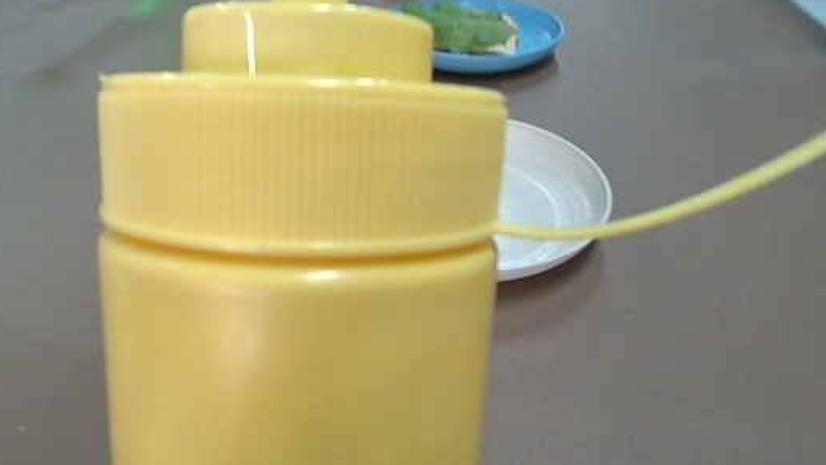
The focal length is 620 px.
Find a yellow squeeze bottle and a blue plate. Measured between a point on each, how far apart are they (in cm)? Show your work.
Yellow squeeze bottle: at (298, 257), depth: about 6.9 cm
Blue plate: at (541, 30), depth: about 67.0 cm
Offset in the image plane: about 33.1 cm
Depth offset = 67.0 - 6.9 = 60.1 cm
Distance = sqrt(offset in the image plane^2 + depth offset^2) = sqrt(33.1^2 + 60.1^2) = 68.6 cm
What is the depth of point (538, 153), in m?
0.46
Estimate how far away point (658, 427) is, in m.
0.29
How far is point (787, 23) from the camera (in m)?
0.71
